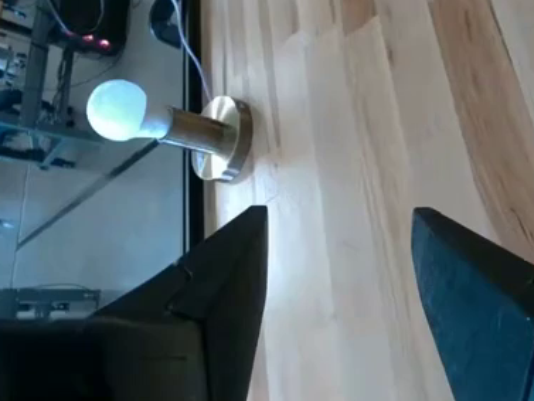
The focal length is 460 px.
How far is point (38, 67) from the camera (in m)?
3.316
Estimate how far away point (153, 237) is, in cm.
254.1
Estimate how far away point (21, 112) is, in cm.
321.8
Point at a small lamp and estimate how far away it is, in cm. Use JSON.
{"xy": [214, 132], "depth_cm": 49.0}
